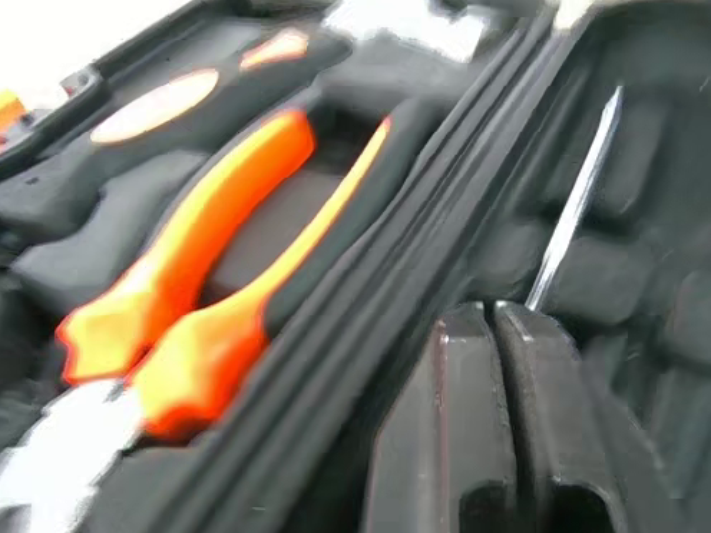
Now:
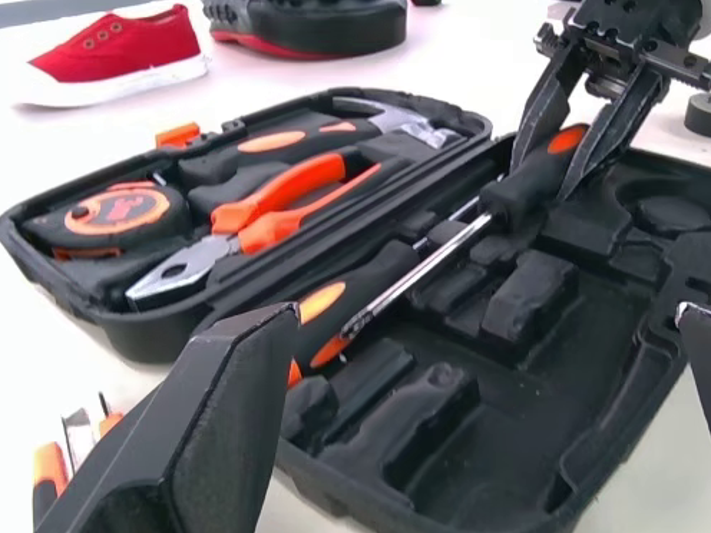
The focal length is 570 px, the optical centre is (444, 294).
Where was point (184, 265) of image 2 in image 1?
[26, 509]
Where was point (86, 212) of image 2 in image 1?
out of view
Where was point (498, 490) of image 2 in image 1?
out of view
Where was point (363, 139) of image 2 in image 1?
[327, 66]
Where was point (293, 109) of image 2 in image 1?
[181, 27]
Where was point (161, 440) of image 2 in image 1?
on the gripper
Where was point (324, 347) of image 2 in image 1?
out of view
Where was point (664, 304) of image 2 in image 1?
out of view
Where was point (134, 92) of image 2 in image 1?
out of view
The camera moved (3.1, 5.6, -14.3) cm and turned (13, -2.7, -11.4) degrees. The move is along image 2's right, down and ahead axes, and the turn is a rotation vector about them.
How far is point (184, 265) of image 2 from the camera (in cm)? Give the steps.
Same point in image 1: (26, 509)
Lens distortion: small
Without the rotation = (26, 509) rotated by (-13, 2.7, 11.4) degrees = (-22, 566)
Parallax in y = 566 − 265 = 301 px
Pixels from centre = 566 − 294 = 272 px
Depth = (focal length × move down − pixels from centre × move ahead) / parallax = (570 × 5.6 − 272 × (-14.3)) / 301 = (3192 − (-3889.6)) / 301 = 7081.6 / 301 = 23.5 cm
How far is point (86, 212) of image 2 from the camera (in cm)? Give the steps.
Same point in image 1: out of view, so can't triangulate
Depth by eye ≈ 26.0 cm
